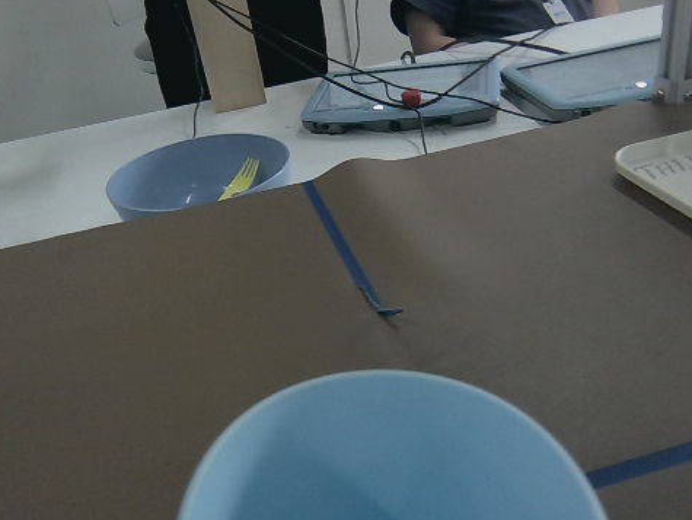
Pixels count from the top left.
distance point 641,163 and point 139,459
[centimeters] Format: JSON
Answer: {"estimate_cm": 46}
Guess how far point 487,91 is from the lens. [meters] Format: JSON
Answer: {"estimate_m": 1.00}
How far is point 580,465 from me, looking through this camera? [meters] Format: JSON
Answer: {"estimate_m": 0.32}
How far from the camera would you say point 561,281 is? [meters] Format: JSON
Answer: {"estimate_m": 0.45}
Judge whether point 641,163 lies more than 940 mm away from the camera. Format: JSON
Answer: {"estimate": false}
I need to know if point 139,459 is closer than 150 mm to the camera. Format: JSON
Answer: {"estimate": false}
